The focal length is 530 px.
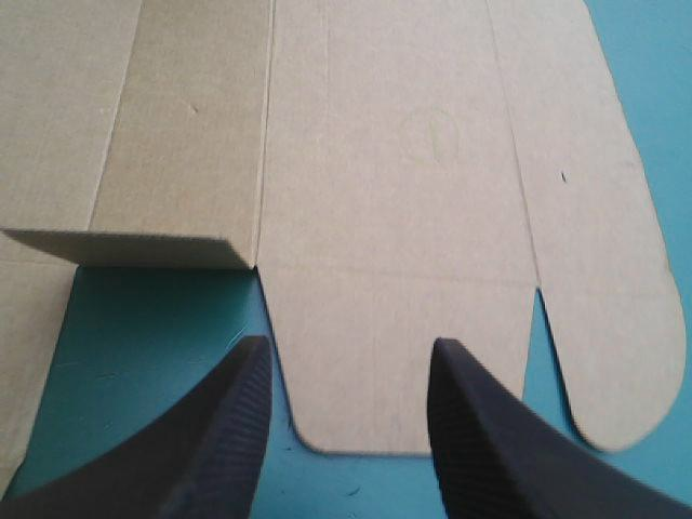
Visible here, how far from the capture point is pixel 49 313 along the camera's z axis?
0.300 meters

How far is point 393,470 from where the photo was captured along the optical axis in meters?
0.286

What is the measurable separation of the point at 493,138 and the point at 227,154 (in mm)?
197

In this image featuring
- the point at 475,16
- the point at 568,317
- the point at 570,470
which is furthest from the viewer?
the point at 475,16

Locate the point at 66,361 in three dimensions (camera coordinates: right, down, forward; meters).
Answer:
(-0.148, 0.068, 0.288)

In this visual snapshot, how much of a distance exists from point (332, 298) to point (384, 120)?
0.488 feet

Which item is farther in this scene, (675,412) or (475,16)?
(475,16)

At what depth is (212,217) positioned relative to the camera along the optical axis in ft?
1.104

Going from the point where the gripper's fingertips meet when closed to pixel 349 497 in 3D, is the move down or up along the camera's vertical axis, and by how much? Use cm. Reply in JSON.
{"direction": "down", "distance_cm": 10.4}

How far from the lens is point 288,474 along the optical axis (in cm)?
27.8

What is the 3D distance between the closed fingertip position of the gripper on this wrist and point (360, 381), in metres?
0.187

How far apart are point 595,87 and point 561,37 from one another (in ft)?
0.190

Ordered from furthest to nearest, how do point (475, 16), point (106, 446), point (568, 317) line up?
1. point (475, 16)
2. point (568, 317)
3. point (106, 446)

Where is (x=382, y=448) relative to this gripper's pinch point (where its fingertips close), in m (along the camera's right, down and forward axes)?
(0.019, 0.082, 0.165)

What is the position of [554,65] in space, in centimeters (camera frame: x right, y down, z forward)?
(17.5, -14.1, 45.0)

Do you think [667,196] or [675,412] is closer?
[675,412]

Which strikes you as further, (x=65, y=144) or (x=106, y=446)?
(x=65, y=144)

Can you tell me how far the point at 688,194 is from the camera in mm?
405

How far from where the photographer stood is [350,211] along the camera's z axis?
354 mm

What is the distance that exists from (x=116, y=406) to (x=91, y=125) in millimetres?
188

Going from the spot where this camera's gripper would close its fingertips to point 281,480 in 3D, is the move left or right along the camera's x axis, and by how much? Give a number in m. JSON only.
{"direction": "left", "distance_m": 0.034}

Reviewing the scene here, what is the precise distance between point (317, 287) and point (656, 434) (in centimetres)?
21.7

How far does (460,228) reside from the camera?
0.361 metres

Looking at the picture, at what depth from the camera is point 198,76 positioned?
1.282 feet

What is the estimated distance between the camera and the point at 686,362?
33.8 cm

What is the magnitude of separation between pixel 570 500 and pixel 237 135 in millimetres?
336

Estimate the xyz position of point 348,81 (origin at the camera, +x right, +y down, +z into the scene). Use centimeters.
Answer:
(0.3, -11.7, 41.0)
